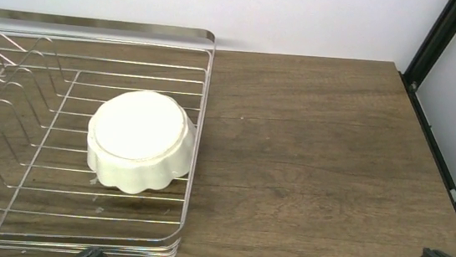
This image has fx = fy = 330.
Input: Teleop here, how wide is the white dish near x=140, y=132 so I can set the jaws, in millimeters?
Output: 122 mm or so.
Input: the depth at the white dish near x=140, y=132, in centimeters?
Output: I'd estimate 38.6 cm.
